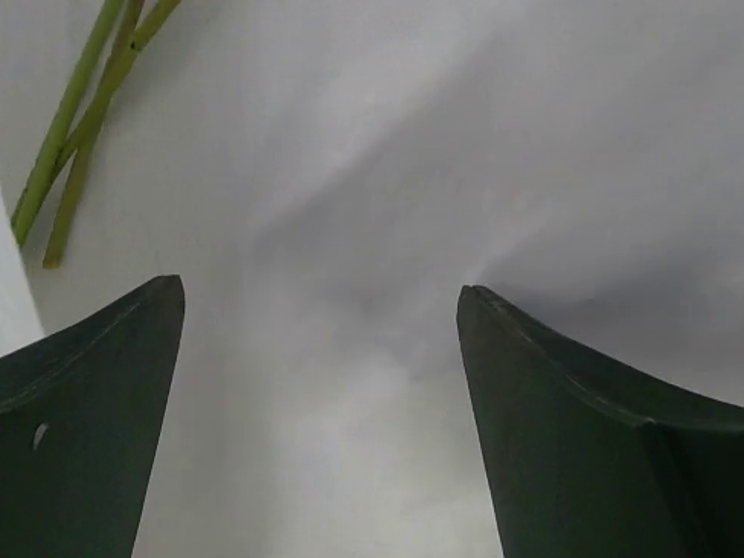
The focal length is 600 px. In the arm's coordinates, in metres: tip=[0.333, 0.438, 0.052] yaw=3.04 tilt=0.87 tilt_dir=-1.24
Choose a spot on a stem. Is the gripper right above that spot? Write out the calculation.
Stem: at (23, 214)
Spot straight below the gripper: (359, 279)
Gap right in the image ~ -0.141 m
Gap up in the image ~ 0.013 m
Image right, in the arm's axes = (cos(yaw), sin(yaw)) = (cos(3.04), sin(3.04)) = (-0.995, 0.101)
Image up, in the arm's axes = (-sin(yaw), cos(yaw)) = (-0.101, -0.995)
Move = gap right * image right + gap up * image up = -0.141 * (-0.995, 0.101) + 0.013 * (-0.101, -0.995) = (0.139, -0.027) m
New position = tip + move = (0.333, 0.438) + (0.139, -0.027) = (0.472, 0.411) m
Distance to move = sqrt(0.139**2 + (-0.027)**2) = 0.142 m
Lined up (within 0.02 m)? 0.142 >= 0.02, so no
